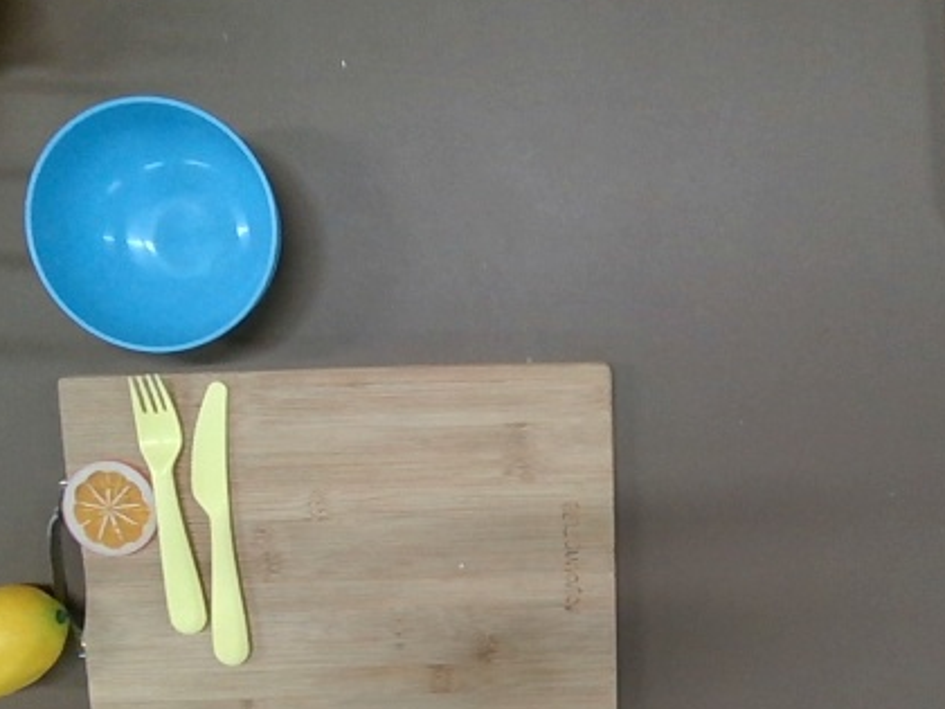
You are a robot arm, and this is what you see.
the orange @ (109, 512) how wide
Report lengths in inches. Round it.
~2in
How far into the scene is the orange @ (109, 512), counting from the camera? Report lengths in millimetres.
~522mm
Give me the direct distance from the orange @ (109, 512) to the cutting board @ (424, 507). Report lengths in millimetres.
~189mm
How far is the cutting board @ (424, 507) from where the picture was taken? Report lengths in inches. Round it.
~21in
